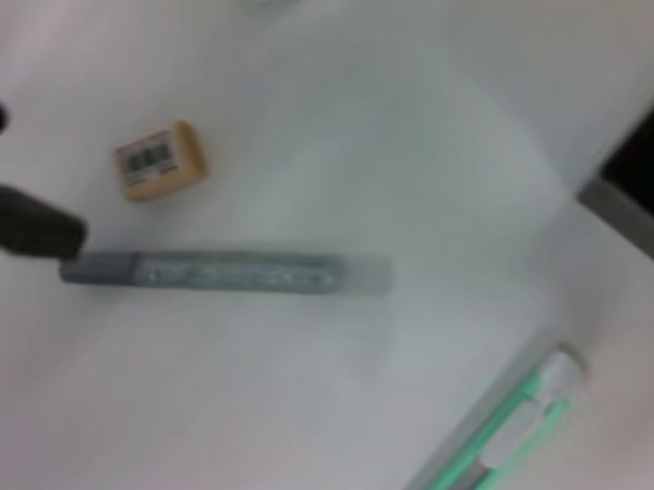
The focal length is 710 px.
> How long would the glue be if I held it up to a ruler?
11.3 cm
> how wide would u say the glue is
1.5 cm
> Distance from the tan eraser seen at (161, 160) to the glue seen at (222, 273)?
5.0 cm
